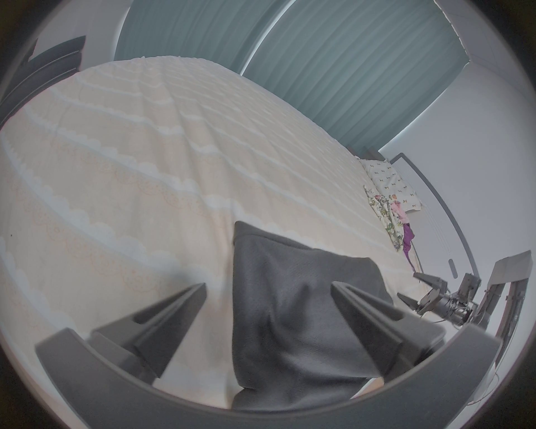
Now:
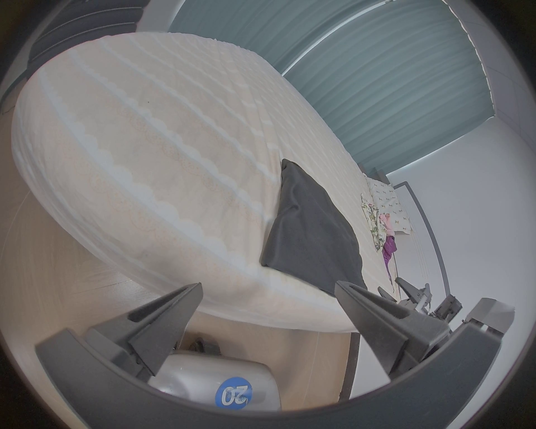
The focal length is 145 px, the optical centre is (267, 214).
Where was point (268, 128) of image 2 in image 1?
[209, 160]
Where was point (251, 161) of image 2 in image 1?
[172, 272]
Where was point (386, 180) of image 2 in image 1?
[380, 156]
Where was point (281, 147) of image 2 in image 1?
[239, 188]
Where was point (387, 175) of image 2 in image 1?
[380, 151]
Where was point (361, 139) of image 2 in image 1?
[343, 120]
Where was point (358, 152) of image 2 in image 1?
[344, 134]
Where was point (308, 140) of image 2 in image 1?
[286, 145]
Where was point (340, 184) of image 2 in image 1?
[342, 191]
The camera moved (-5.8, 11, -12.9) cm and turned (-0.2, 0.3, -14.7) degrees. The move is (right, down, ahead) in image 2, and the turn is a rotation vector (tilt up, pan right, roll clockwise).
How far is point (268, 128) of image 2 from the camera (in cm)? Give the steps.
Same point in image 1: (209, 160)
Lens distortion: too large to triangulate
Estimated depth ≈ 29.9 cm
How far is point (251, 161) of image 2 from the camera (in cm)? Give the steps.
Same point in image 1: (172, 272)
Lens distortion: too large to triangulate
Estimated depth ≈ 22.3 cm
